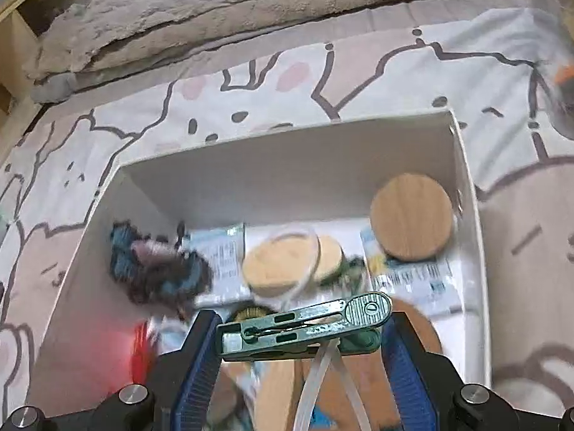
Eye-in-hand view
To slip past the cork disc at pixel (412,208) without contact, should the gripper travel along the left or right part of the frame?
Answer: left
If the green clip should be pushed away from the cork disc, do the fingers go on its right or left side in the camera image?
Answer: right
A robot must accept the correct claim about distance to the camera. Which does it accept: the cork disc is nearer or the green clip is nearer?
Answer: the green clip is nearer
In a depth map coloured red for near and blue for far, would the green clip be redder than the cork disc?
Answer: yes
